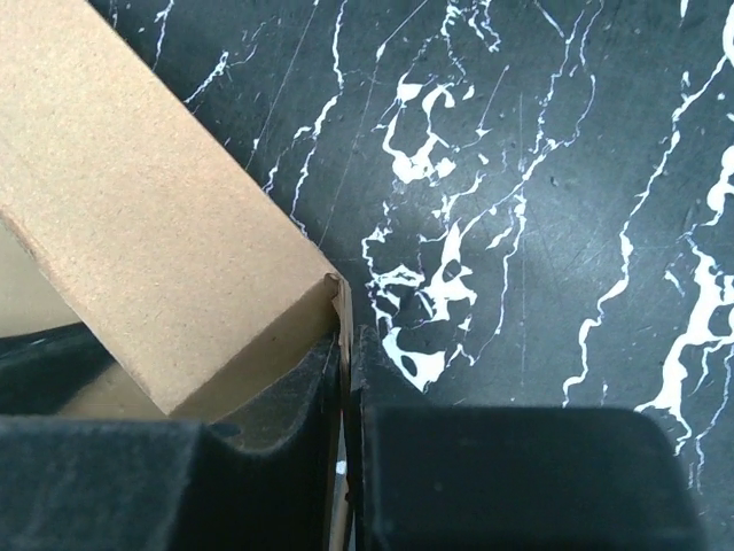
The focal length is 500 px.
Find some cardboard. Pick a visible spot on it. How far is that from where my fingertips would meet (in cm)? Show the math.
Where the fingertips would meet: at (346, 339), depth ≈ 14.9 cm
Cardboard: at (201, 287), depth ≈ 11.6 cm
Forward = object depth - fingertip depth = 11.6 - 14.9 = -3.3 cm
Right of the fingertips ≈ -3.2 cm
Down from the fingertips ≈ -1.6 cm
Distance = √(forward² + right² + down²) = √((-3.3)² + (-3.2)² + (-1.6)²) = 4.9 cm
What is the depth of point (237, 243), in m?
0.120
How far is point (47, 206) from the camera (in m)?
0.117
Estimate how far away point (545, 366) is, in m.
0.201
